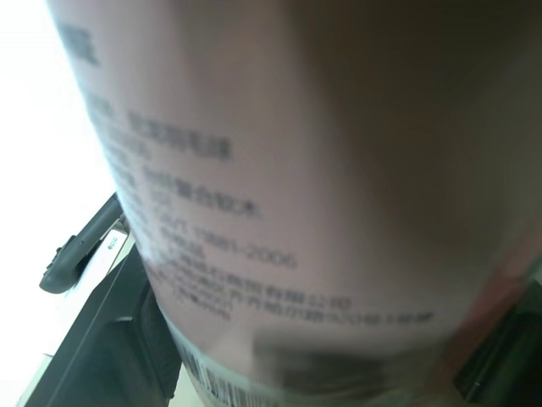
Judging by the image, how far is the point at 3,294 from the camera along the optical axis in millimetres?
487

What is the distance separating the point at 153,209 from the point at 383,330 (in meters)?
0.043

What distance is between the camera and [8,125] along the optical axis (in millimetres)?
461

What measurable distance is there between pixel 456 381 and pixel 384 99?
0.060m

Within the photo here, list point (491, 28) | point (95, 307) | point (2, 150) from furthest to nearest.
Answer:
1. point (2, 150)
2. point (95, 307)
3. point (491, 28)

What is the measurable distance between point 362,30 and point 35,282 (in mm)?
615

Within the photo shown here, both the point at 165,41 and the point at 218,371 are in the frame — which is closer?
the point at 165,41

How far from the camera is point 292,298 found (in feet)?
0.171

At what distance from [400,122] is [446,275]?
2.8cm

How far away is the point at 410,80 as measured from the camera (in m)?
0.037

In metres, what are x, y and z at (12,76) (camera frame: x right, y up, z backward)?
(-0.360, 0.176, -0.455)

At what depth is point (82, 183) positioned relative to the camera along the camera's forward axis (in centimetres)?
51.5

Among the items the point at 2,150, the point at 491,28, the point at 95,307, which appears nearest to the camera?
the point at 491,28

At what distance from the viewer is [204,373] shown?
0.211 ft

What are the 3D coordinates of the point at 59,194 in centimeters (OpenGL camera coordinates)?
(-32.4, 1.4, -50.2)

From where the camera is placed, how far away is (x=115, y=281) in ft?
0.208

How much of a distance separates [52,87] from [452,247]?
0.578 meters

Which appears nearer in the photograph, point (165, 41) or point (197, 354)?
point (165, 41)

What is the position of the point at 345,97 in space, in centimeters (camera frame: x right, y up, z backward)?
(0.8, 1.2, -3.8)

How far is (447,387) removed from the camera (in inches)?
2.62

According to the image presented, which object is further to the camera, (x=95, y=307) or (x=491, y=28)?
(x=95, y=307)

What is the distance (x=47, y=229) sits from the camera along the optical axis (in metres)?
0.502

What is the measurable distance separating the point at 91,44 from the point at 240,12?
0.020 m
